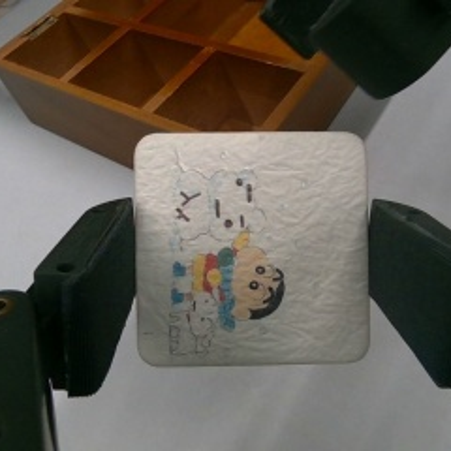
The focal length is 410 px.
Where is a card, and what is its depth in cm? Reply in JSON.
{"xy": [250, 198], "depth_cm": 9.2}
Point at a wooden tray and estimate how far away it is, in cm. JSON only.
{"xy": [124, 70], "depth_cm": 25.9}
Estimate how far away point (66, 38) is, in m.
0.283
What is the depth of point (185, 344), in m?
0.092
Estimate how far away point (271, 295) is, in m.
0.092
